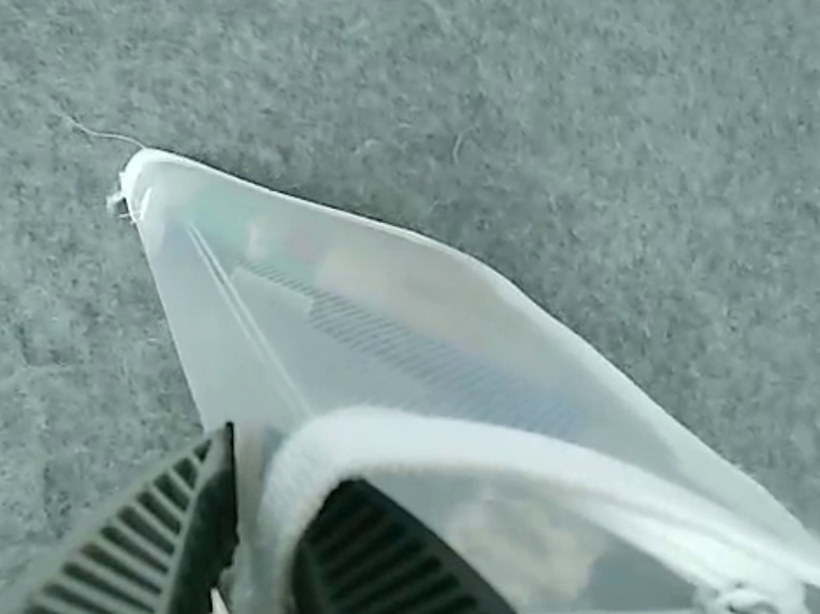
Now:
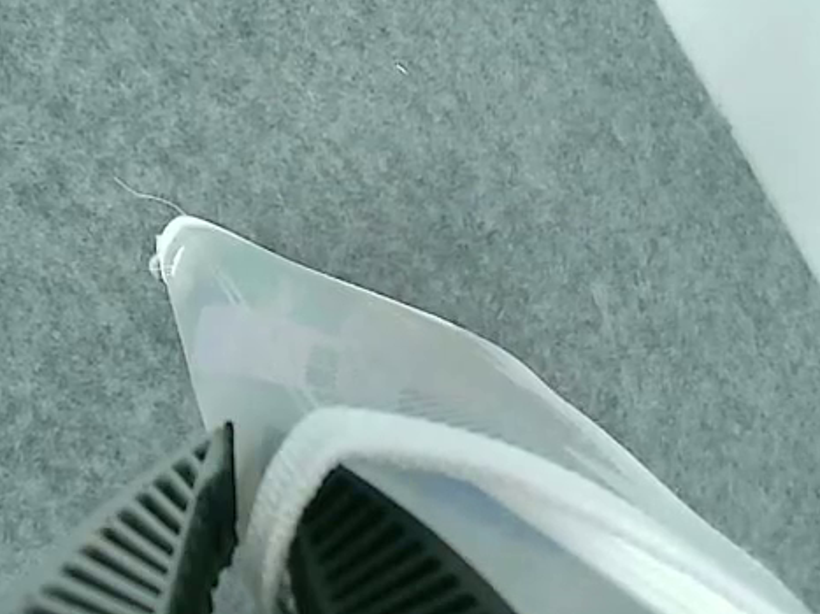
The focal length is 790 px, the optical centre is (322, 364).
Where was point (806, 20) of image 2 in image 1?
out of view
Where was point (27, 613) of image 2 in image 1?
on the gripper
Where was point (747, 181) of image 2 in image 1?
out of view
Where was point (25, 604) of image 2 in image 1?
on the gripper
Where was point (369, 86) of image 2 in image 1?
out of view
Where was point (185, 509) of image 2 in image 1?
on the gripper
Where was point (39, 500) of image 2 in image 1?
out of view
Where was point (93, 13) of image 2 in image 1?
out of view
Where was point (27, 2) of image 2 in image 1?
out of view
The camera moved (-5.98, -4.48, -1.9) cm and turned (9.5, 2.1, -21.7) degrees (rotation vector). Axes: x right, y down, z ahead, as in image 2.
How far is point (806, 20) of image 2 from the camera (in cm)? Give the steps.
Same point in image 1: out of view, so can't triangulate
Estimated depth ~ 35.2 cm
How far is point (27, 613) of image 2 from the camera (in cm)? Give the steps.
Same point in image 1: it moves with the camera, so can't triangulate
Estimated depth ~ 8.8 cm
